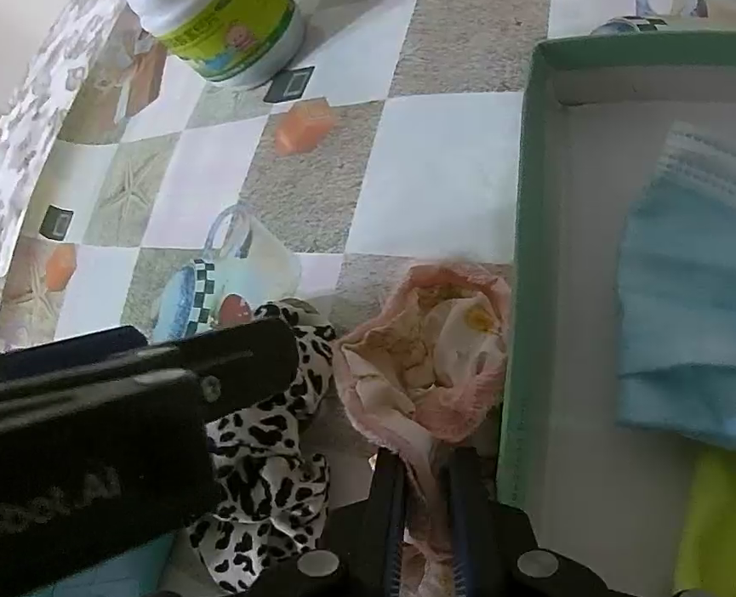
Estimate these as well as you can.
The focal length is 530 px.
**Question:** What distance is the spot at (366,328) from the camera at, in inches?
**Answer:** The spot at (366,328) sits about 5.3 in away.

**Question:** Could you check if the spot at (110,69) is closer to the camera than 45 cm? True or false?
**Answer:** True.

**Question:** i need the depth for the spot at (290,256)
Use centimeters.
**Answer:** It's roughly 19.7 cm from the lens.

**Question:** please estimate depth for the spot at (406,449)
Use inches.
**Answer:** Estimated at 4.6 in.

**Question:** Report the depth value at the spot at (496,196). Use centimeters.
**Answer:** Estimated at 16.3 cm.

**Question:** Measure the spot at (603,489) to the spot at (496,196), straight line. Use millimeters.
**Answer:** About 96 mm, straight-line.

